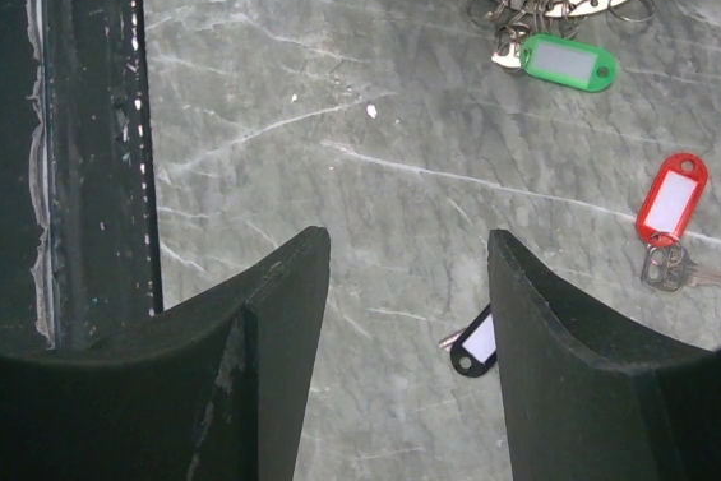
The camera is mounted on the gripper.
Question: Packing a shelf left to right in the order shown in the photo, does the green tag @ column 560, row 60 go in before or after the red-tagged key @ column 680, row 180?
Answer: before

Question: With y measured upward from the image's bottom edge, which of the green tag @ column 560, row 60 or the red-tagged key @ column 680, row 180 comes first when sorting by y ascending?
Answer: the red-tagged key

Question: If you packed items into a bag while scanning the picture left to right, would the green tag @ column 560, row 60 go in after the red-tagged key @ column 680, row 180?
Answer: no

